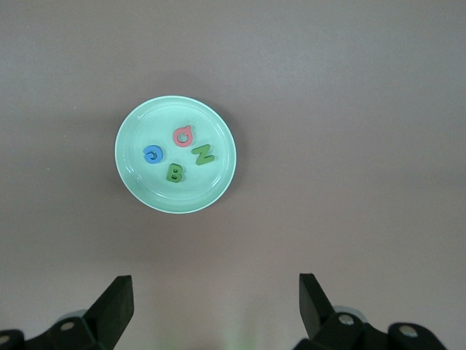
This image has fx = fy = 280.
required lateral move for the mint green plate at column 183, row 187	Left.
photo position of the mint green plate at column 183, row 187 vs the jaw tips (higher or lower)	Higher.
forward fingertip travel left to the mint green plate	34.0 centimeters.
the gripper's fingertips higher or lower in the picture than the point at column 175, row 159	Lower.
